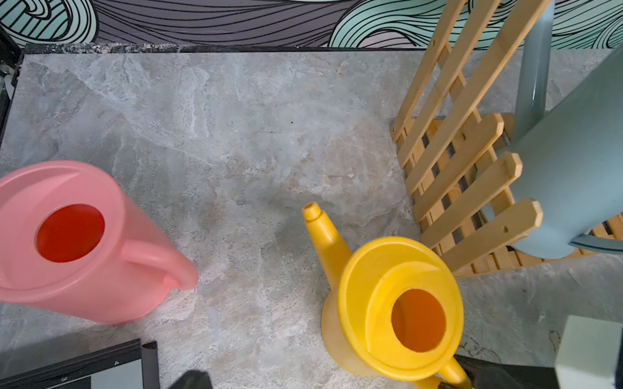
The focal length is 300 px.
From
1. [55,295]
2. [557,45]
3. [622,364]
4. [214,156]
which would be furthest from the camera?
[557,45]

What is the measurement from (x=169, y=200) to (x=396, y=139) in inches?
11.40

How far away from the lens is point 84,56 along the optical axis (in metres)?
0.441

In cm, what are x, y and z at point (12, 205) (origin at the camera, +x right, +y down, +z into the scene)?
(-19.4, 0.8, 22.2)

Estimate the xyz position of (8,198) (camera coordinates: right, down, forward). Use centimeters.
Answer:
(-19.7, 0.3, 22.3)

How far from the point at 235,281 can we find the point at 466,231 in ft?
0.869

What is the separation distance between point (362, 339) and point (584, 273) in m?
0.366

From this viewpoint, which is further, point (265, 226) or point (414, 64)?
point (414, 64)

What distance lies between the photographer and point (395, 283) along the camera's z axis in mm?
183

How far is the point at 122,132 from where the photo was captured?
0.395 meters

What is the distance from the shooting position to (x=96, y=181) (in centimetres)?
23.4

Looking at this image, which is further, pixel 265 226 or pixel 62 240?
pixel 265 226

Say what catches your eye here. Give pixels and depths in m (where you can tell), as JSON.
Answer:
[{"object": "pink can", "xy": [56, 241], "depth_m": 0.232}, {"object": "yellow can", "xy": [399, 307]}]

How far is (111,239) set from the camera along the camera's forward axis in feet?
0.715

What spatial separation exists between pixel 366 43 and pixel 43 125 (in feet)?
1.485

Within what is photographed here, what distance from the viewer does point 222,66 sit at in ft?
1.484

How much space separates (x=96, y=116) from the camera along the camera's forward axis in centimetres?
40.3

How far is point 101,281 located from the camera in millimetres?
220
